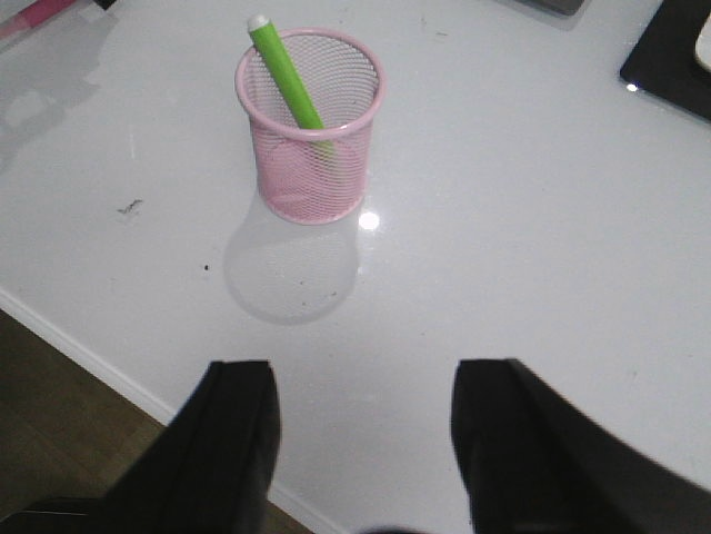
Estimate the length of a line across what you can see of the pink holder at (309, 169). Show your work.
Physical span ≈ 12.5 cm
Opposite edges: (297, 29), (341, 216)
Span in the image = √((341 - 297)² + (216 - 29)²) = 192 px
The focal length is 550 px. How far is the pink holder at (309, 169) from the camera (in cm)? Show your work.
Depth = focal length · physical span / span in the image = 550 · 12.5 / 192 = 35.8 cm
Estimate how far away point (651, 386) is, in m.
0.350
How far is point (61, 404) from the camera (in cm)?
90.9
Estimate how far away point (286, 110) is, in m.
0.368
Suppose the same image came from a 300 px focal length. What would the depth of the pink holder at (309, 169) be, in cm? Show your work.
Depth = focal length · physical span / span in the image = 300 · 12.5 / 192 = 19.5 cm
